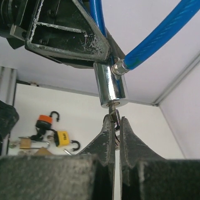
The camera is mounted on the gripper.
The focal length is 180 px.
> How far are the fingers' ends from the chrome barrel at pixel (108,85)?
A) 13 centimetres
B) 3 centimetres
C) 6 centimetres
B
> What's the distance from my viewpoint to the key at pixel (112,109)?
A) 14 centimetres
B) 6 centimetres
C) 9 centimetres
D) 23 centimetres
A
